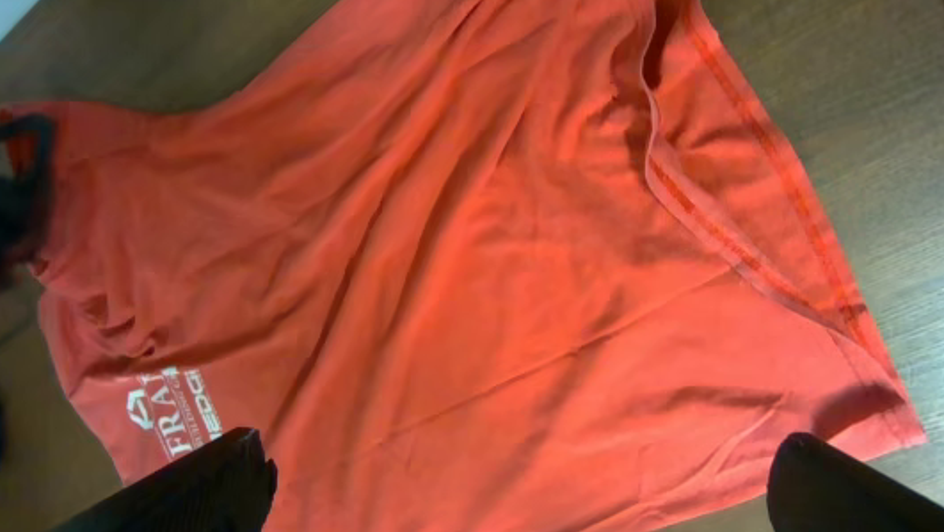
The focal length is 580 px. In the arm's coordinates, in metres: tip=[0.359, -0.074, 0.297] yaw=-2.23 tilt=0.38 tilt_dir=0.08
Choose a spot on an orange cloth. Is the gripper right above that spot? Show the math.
Orange cloth: at (463, 262)
Where the gripper would land: (639, 235)
Gap right in the image ≈ -0.124 m
Gap up in the image ≈ -0.026 m
Image right, in the arm's axes = (cos(yaw), sin(yaw)) = (cos(-2.23), sin(-2.23)) = (-0.612, -0.790)
Image up, in the arm's axes = (-sin(yaw), cos(yaw)) = (0.790, -0.612)
Move = gap right × image right + gap up × image up = -0.124 × (-0.612, -0.790) + (-0.026) × (0.790, -0.612) = (0.055, 0.114) m
Goal = tip + move = (0.359, -0.074) + (0.055, 0.114) = (0.414, 0.040) m
Length of the move = √(0.055² + 0.114²) = 0.127 m
Lined up (within 0.02 m)? 0.127 ≥ 0.02, so no
